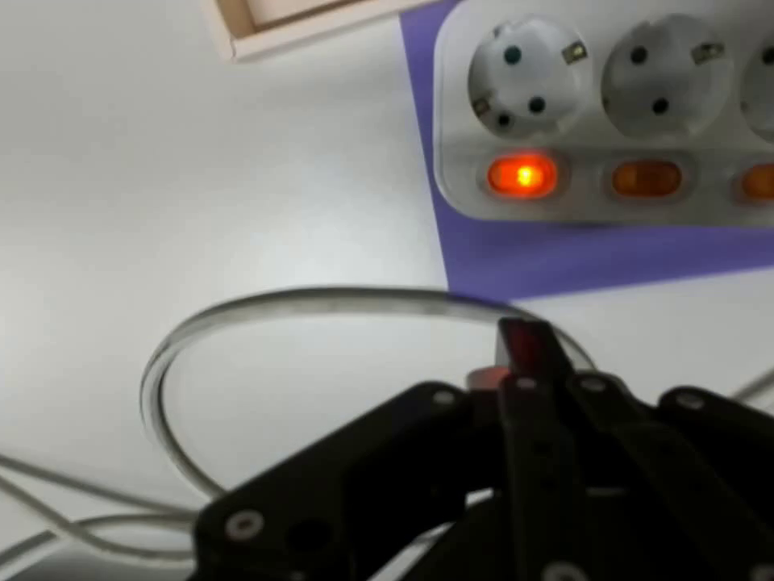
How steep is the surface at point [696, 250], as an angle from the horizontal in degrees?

4

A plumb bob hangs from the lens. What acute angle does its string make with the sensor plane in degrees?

67

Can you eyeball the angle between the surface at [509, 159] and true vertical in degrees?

73

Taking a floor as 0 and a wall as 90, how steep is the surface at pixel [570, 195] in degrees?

9

